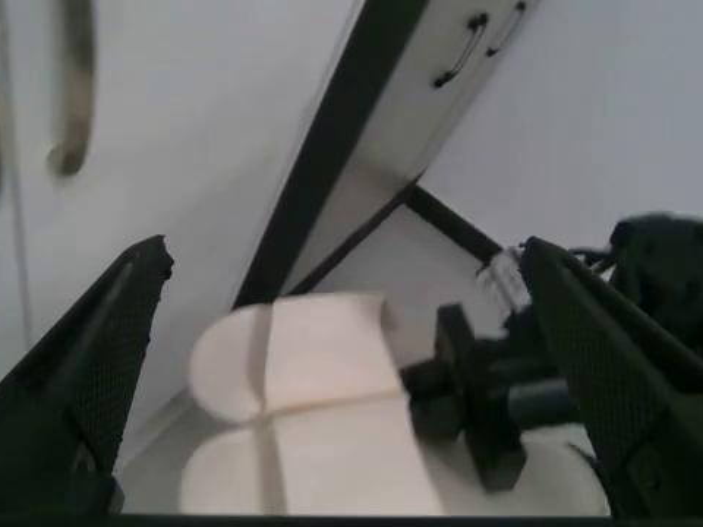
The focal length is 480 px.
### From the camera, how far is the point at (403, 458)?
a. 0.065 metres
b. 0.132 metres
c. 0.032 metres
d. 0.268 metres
d.

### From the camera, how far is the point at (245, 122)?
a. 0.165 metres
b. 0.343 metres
b.

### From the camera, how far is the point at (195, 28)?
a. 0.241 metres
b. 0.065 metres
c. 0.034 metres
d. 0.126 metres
a.

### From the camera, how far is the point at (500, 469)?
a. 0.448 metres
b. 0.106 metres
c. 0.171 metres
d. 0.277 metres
d.

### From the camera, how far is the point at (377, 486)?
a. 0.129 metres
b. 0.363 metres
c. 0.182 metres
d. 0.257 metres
d.

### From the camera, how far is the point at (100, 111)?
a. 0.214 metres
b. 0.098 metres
a.

